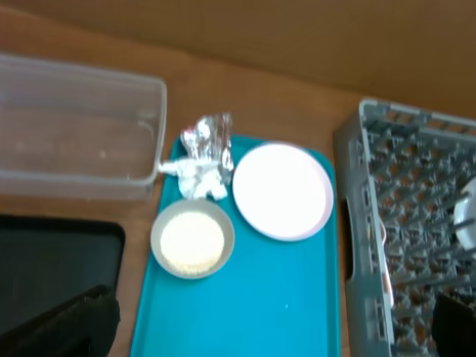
Q: From the jaws, how far left or right is the grey bowl at (183,206)?
A: left 143 mm
